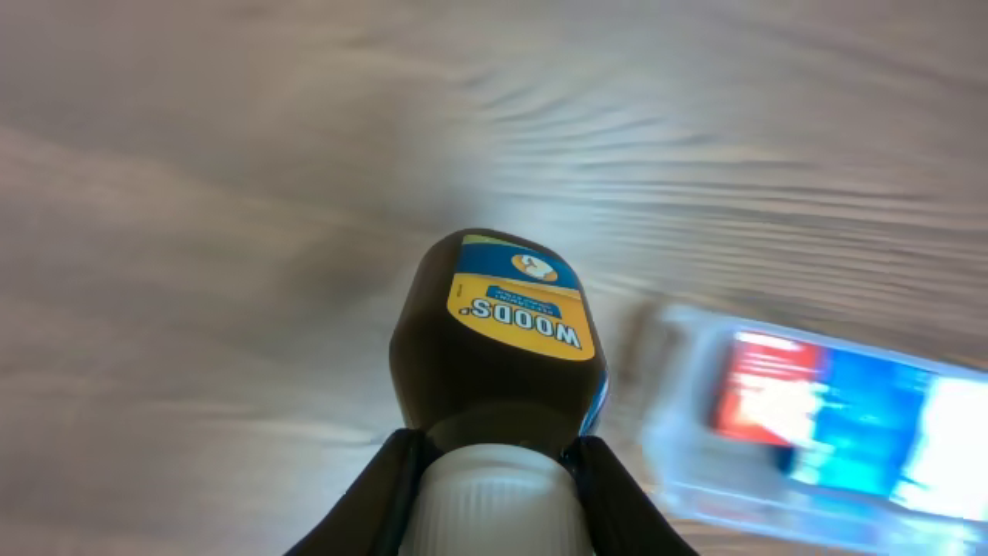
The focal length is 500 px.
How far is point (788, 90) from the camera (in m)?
0.378
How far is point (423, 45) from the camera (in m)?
0.350
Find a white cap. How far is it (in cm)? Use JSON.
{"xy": [499, 508], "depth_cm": 7.1}
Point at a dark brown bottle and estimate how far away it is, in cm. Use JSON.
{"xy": [499, 368], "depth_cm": 9.9}
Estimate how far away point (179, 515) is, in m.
0.387
